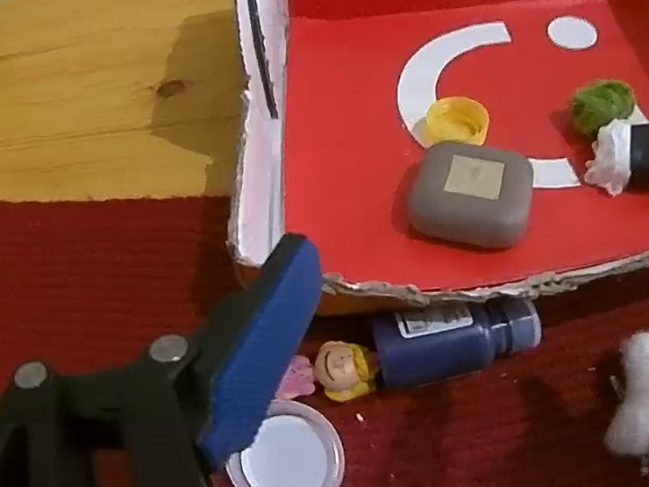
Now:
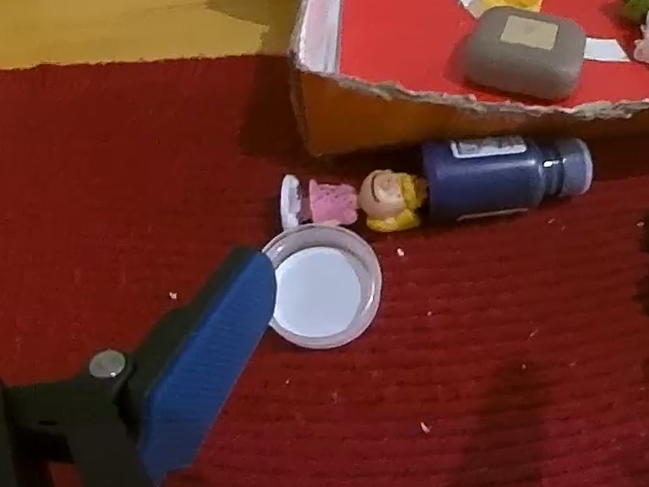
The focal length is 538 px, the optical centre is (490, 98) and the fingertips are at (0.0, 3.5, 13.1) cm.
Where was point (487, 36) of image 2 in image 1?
[431, 185]
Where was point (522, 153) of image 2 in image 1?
[469, 325]
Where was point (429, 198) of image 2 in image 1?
[381, 371]
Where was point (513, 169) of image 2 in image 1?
[461, 340]
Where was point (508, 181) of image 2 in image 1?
[457, 352]
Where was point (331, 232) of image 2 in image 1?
[291, 405]
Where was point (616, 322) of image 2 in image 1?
[570, 471]
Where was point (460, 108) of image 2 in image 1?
[404, 298]
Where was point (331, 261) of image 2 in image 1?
[295, 429]
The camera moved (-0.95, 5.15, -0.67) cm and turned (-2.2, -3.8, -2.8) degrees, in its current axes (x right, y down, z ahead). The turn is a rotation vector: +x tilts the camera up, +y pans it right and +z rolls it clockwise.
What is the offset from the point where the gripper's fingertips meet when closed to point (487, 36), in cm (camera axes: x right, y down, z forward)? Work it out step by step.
Match in image 1: (431, 185)
Lens distortion: small
Without the rotation = (431, 185) rotated by (2.2, 3.8, 2.8) degrees = (463, 161)
Shift in y = 161 - 36 = 125 px
Pixels from centre = 161 - 98 = 63 px
Depth = (focal length * move down - pixels from centre * move ahead) / shift = (538 * 5.15 - 63 * (-0.67)) / 125 = (2770.7 - (-42.21)) / 125 = 2812.91 / 125 = 22.5 cm
Right of the camera = (x - centre x) * depth / focal length = (487 - 490) * 22.5 / 538 = -0.1 cm
Down from the camera = (y - centre y) * depth / focal length = (36 - 98) * 22.5 / 538 = -2.6 cm
From the fingertips = (right, down, depth) - fingertips = (-0.1, -2.6, 22.5) - (0.0, 3.5, 13.1) = (-0.1, -6.1, 9.4) cm
Between the fingers? no
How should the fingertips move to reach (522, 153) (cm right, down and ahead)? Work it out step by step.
Match in image 1: (469, 325)
Lens distortion: too large to triangulate
Estimated depth ~ 17.8 cm
Right of the camera = (x - centre x) * depth / focal length = (522 - 490) * 17.8 / 538 = 1.1 cm
Down from the camera = (y - centre y) * depth / focal length = (153 - 98) * 17.8 / 538 = 1.8 cm
From the fingertips = (right, down, depth) - fingertips = (1.1, 1.8, 17.8) - (0.0, 3.5, 13.1) = (1.1, -1.7, 4.7) cm
Between the fingers? no
